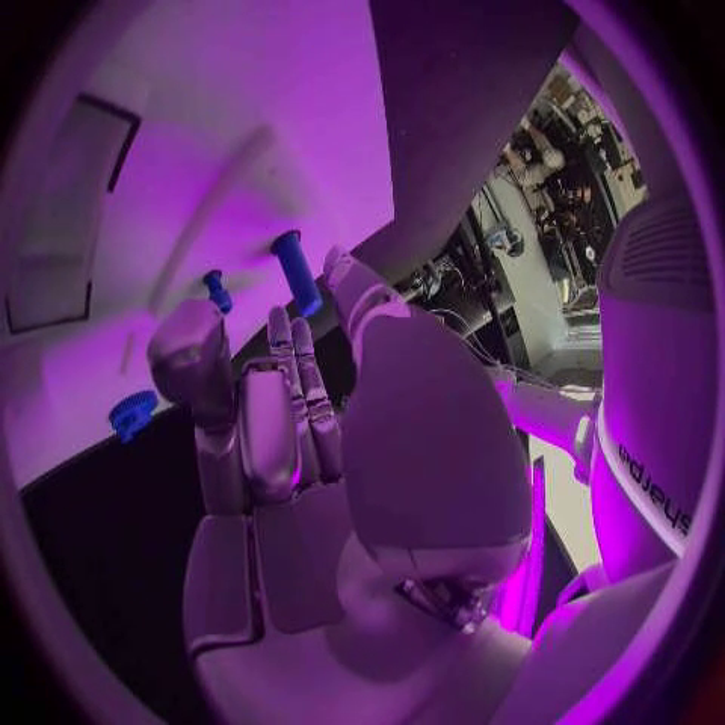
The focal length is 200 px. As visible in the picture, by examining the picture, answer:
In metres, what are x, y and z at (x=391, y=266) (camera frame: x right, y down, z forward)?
(0.070, -0.155, 0.396)

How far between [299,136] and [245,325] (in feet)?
0.574

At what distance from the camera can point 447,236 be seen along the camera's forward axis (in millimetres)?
430

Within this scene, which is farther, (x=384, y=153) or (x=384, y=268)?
(x=384, y=268)

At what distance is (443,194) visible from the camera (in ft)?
0.687

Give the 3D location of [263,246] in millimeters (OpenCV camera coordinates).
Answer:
(-59, -58, 113)

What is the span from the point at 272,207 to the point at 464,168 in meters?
0.210

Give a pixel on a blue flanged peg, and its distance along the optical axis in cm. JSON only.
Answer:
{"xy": [298, 272], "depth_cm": 11.6}

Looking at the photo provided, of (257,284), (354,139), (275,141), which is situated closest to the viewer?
(275,141)

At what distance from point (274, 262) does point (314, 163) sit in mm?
68

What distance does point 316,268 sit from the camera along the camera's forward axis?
19.4 centimetres

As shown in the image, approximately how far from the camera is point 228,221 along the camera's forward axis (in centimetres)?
7.9

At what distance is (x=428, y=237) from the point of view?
35.5cm

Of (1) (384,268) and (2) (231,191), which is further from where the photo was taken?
(1) (384,268)

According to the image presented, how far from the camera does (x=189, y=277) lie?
0.086 metres

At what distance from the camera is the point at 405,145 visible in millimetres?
107

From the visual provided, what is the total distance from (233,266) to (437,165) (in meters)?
0.183

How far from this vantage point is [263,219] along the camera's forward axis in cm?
9.5
